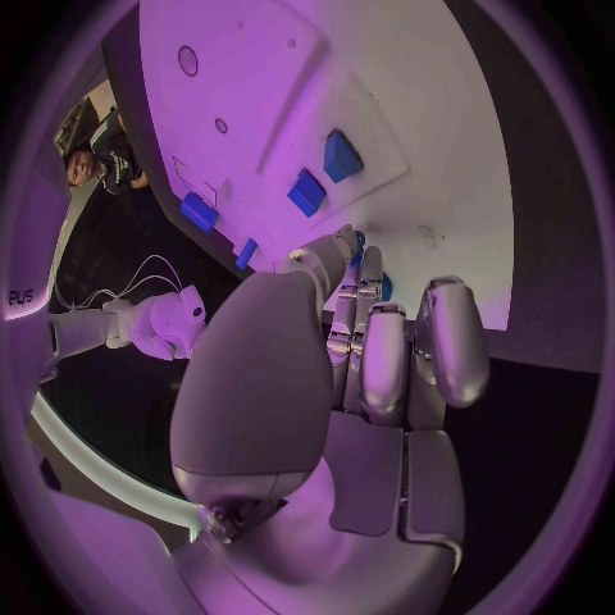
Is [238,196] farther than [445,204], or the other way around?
[238,196]

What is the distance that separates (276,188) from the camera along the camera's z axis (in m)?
0.14

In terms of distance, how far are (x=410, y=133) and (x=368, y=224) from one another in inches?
2.72

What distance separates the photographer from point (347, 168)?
0.08 metres

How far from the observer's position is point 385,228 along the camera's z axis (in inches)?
4.87

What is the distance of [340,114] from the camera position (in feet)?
0.23

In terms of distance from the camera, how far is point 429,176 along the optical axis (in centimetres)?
7.4

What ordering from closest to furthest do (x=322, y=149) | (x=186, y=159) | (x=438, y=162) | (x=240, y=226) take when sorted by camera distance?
(x=438, y=162)
(x=322, y=149)
(x=186, y=159)
(x=240, y=226)

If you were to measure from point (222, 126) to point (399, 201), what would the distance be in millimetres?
142

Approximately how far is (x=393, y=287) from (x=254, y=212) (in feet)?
0.58

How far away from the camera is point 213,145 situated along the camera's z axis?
0.404 feet

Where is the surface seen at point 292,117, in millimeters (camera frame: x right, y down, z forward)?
(-11, -94, 83)

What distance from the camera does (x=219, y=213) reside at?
0.796ft

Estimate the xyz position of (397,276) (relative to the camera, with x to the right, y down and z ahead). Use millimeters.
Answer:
(86, -26, 161)

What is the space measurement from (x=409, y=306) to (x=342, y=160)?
0.16 metres

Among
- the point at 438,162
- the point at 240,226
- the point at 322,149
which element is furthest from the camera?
the point at 240,226

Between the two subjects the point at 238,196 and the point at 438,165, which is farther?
the point at 238,196

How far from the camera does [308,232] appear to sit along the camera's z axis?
0.18 m

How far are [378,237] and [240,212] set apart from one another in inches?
6.96

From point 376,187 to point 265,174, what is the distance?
0.10m

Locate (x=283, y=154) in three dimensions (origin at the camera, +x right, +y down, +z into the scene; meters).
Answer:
(-0.019, -0.087, 0.105)

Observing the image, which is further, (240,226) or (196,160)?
(240,226)

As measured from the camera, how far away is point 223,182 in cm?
16.0
